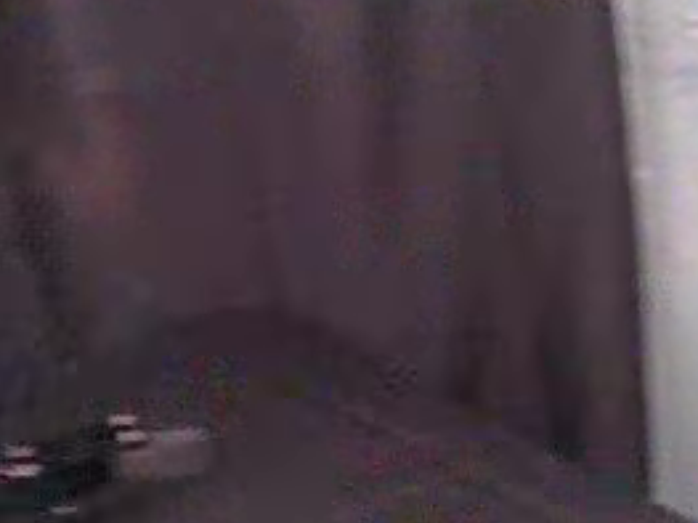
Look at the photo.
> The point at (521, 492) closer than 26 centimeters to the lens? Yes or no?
no
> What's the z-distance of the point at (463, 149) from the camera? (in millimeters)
870
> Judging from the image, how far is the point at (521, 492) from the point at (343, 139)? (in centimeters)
38.0
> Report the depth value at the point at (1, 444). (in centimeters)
71.6
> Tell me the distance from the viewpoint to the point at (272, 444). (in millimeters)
664
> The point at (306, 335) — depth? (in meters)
0.828
